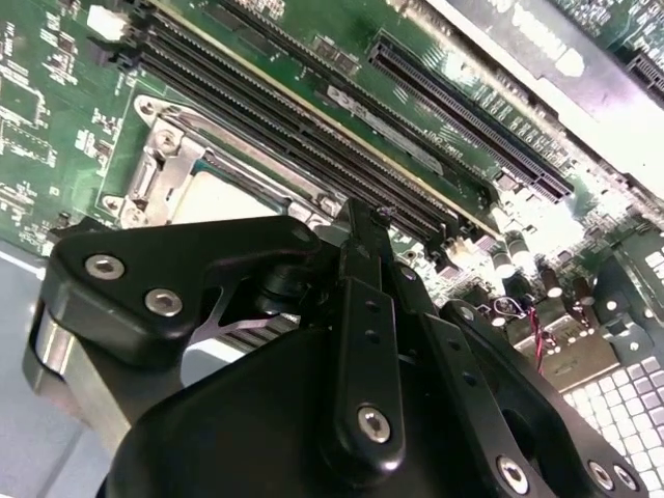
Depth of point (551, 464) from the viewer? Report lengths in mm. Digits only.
82
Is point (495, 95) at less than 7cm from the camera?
no
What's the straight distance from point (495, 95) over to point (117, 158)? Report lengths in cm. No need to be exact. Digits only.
15
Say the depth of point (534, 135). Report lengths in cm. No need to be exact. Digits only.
15
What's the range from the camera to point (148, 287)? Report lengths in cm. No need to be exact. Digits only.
7
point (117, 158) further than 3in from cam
yes
